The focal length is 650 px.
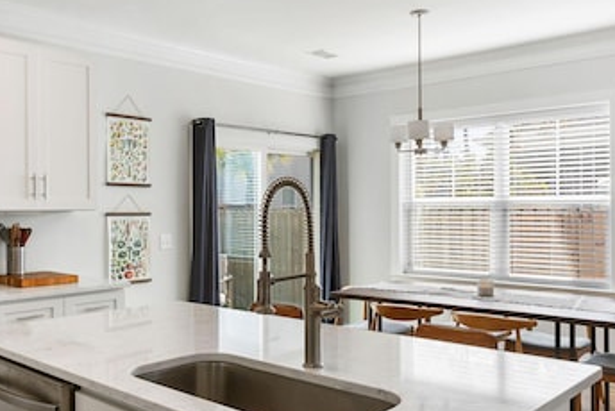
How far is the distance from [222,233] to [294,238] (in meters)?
0.89

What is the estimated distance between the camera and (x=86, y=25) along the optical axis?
4360 mm

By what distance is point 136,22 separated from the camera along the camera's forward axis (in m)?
4.39

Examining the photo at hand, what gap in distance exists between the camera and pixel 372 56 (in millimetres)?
5648

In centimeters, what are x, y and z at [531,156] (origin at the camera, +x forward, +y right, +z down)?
(551, 179, -39)

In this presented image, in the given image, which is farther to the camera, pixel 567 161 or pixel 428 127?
pixel 567 161

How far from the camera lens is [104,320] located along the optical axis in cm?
246

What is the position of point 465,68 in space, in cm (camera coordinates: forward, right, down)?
(580, 133, -117)

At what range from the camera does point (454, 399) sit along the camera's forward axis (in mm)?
1580

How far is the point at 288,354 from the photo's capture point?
198 cm

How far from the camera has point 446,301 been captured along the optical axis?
442cm

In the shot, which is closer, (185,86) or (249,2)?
(249,2)

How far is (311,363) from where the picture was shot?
1.82 meters

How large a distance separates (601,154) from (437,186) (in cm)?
135

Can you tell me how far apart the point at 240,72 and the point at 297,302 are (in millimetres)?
2172

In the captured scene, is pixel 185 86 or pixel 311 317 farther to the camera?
pixel 185 86

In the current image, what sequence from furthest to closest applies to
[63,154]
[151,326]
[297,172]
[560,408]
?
1. [297,172]
2. [63,154]
3. [151,326]
4. [560,408]

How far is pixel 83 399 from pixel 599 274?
444 centimetres

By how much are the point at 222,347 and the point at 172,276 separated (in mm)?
3058

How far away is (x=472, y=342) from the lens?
349cm

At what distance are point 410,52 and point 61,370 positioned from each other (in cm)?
445

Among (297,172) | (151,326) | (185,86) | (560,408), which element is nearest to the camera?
(560,408)

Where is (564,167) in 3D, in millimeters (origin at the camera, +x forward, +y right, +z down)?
(5365, 1976, -298)
